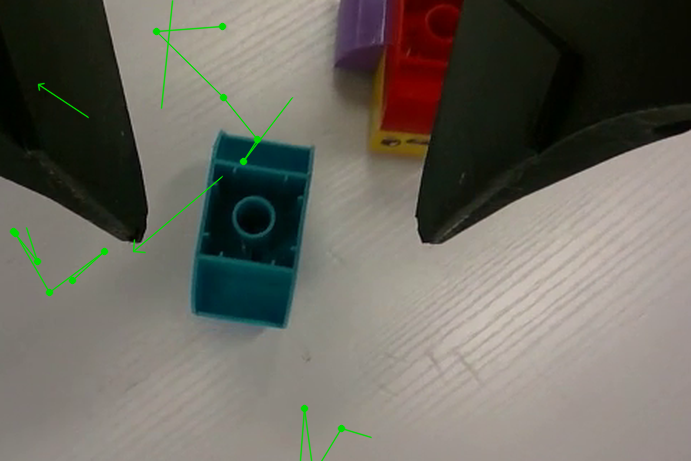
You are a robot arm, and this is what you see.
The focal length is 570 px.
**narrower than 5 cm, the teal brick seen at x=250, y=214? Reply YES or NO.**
YES

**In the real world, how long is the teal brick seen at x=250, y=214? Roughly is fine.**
6 cm

